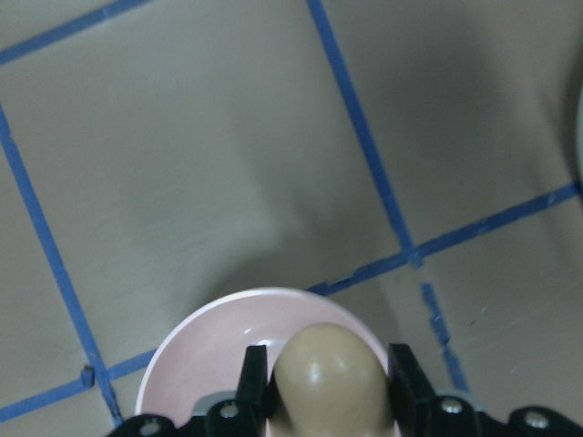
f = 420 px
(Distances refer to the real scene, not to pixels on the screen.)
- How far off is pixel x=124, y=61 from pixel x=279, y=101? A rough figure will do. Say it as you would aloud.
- four inches
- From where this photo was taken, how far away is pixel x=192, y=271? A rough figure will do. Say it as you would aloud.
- twelve inches
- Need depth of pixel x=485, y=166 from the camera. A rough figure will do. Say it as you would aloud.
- twelve inches
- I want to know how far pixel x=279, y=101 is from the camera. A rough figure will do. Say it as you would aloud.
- twelve inches
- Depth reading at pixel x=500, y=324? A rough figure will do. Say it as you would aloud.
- twelve inches
